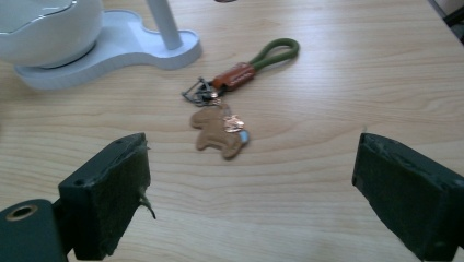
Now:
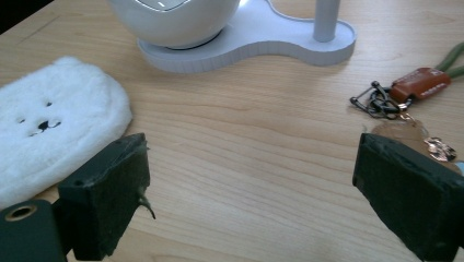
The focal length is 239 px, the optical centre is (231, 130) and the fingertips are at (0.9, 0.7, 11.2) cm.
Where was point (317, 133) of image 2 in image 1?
[152, 125]
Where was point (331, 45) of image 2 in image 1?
[176, 51]
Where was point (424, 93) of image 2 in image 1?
[233, 81]
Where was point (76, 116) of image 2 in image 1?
out of view
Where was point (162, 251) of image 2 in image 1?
out of view
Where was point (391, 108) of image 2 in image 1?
[208, 96]
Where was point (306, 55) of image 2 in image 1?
[158, 62]
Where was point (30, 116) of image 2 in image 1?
out of view
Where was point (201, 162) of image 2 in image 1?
[49, 163]
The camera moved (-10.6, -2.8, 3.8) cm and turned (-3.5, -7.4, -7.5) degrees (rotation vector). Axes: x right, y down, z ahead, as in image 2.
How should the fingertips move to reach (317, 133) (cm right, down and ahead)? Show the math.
Match in image 1: (152, 125)
Lens distortion: small
Corrected for the turn = (152, 125) rotated by (3.5, 7.4, 7.5) degrees = (187, 103)
Parallax in x = 187 - 317 = -130 px
Pixels from centre = 187 - 231 = -44 px
Depth = (focal length · move right - pixels from centre · move ahead) / parallax = (239 · (-10.6) - (-44) · 3.8) / (-130) = (-2533.4 - (-167.2)) / (-130) = -2366.2 / (-130) = 18.2 cm
Right of the camera = (x - centre x) · depth / focal length = (317 - 231) · 18.2 / 239 = 6.5 cm
Down from the camera = (y - centre y) · depth / focal length = (133 - 130) · 18.2 / 239 = 0.2 cm
Offset = (right, down, depth) - fingertips = (6.5, 0.2, 18.2) - (0.9, 0.7, 11.2) = (5.6, -0.5, 7.0) cm
If I closed now, would that point be between the fingertips? no
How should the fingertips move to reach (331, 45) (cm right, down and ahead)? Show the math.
Match in image 1: (176, 51)
Lens distortion: small
Corrected for the turn = (176, 51) rotated by (3.5, 7.4, 7.5) degrees = (218, 32)
Parallax in x = 218 - 331 = -113 px
Pixels from centre = 218 - 231 = -13 px
Depth = (focal length · move right - pixels from centre · move ahead) / parallax = (239 · (-10.6) - (-13) · 3.8) / (-113) = (-2533.4 - (-49.4)) / (-113) = -2484 / (-113) = 22.0 cm
Right of the camera = (x - centre x) · depth / focal length = (331 - 231) · 22.0 / 239 = 9.2 cm
Down from the camera = (y - centre y) · depth / focal length = (45 - 130) · 22.0 / 239 = -7.8 cm
Offset = (right, down, depth) - fingertips = (9.2, -7.8, 22.0) - (0.9, 0.7, 11.2) = (8.3, -8.5, 10.8) cm
If I closed now, would that point be between the fingertips? no
